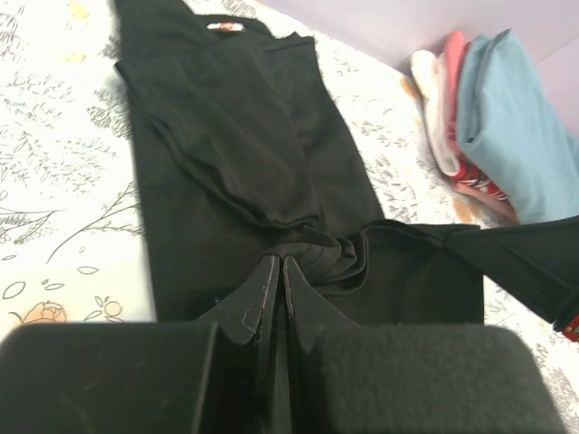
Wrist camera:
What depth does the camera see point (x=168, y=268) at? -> 19.8 cm
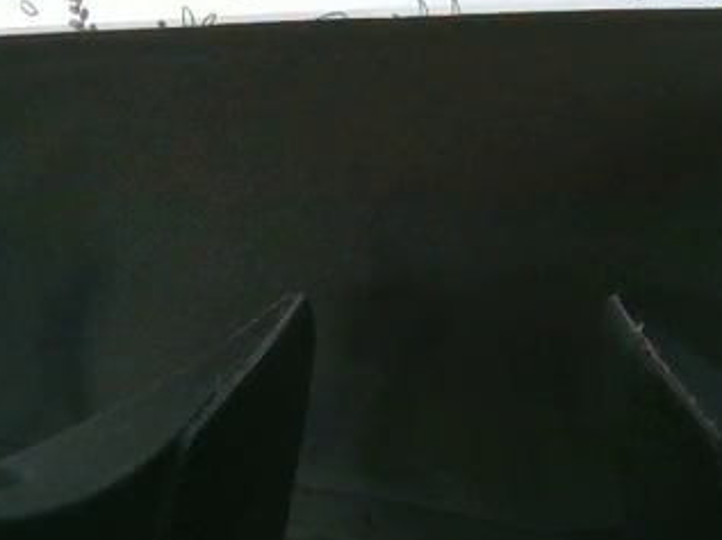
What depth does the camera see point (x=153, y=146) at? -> 18.9 cm
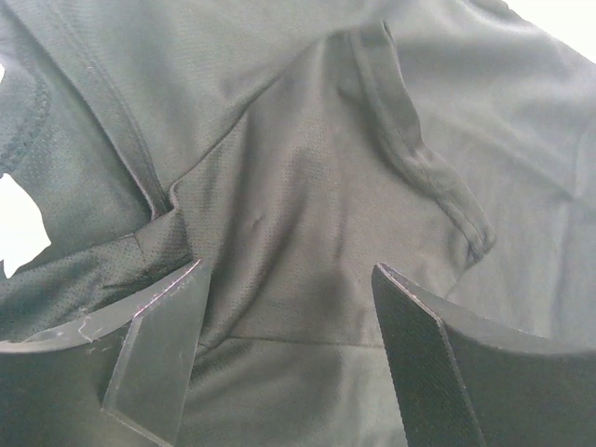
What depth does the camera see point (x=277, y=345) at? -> 15.8 cm
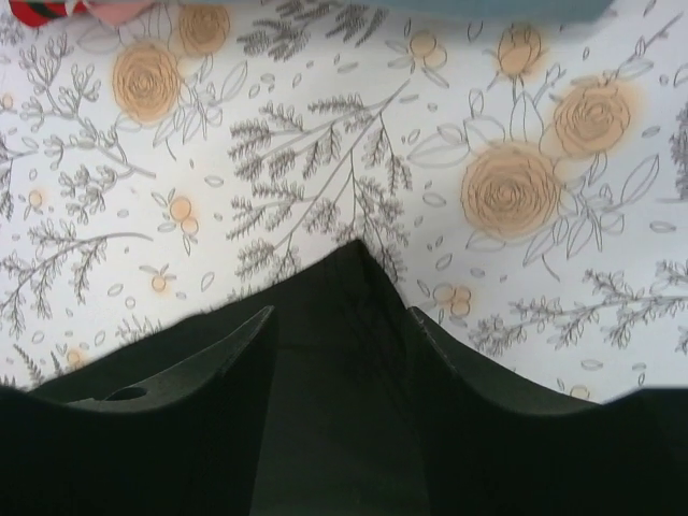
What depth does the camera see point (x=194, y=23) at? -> 19.8 cm
